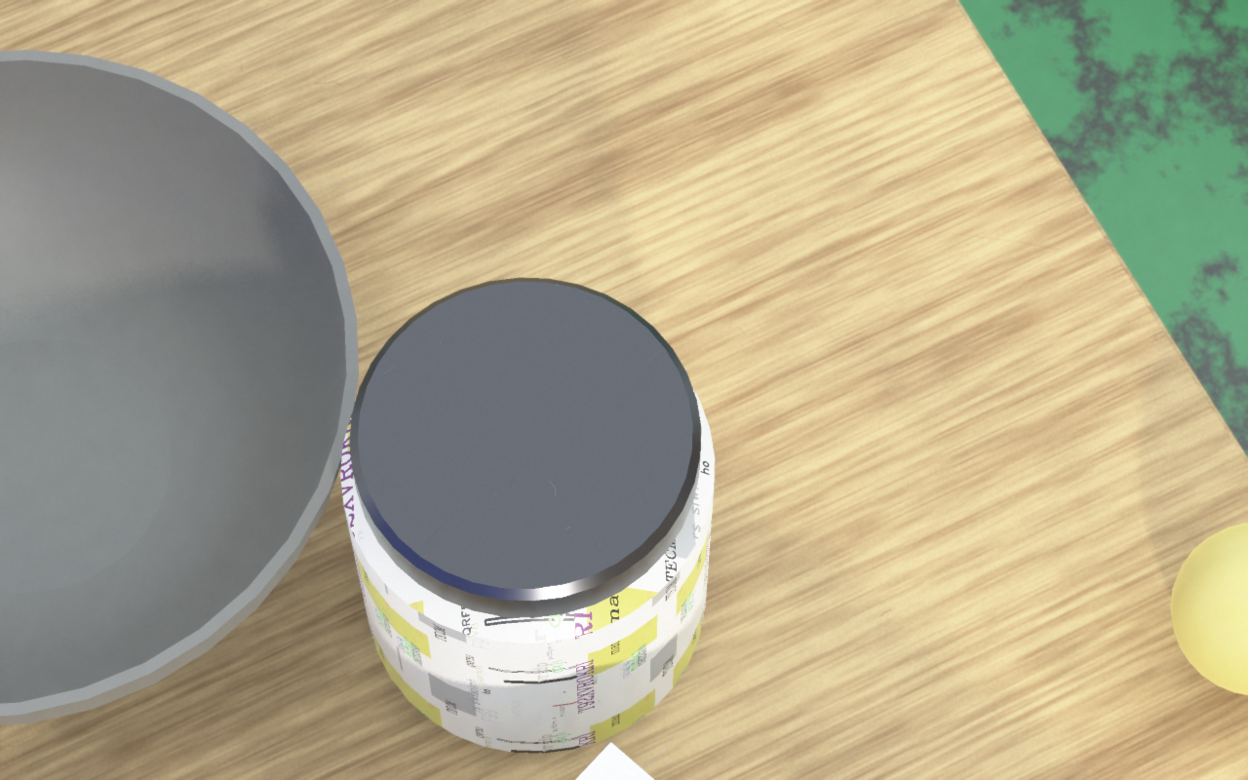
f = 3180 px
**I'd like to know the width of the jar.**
3.3 inches

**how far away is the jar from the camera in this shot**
27.8 inches

